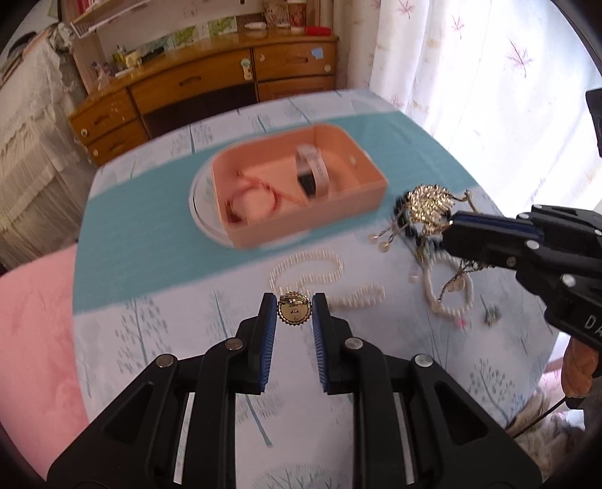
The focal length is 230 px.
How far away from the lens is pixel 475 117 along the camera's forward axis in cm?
30.8

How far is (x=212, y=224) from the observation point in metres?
0.27

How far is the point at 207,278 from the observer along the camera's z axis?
0.23 meters

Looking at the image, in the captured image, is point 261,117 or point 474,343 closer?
point 474,343

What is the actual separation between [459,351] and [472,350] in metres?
0.02

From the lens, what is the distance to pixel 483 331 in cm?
17.9

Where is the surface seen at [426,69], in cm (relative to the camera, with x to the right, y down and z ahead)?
(31.3, -39.8, 37.7)

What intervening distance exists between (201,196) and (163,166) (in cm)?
12.4

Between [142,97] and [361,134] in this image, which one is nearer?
[361,134]

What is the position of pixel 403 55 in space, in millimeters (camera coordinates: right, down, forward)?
(313, -522, 461)

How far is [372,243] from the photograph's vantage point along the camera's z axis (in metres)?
0.24

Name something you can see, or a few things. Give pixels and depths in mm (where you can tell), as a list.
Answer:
- red cord bracelet (256, 193)
- wooden dresser (211, 87): 715 mm
- comb (429, 205)
- pink open box (301, 210): 218 mm
- tree-print tablecloth (169, 338): 194 mm
- pink cushion (34, 338)

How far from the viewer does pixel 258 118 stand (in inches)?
15.40

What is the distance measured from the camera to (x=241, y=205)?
0.27 metres

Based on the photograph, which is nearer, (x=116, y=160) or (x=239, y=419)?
(x=239, y=419)

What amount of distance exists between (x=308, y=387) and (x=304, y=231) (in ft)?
0.53

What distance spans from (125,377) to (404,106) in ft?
2.96

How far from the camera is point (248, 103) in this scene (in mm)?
830
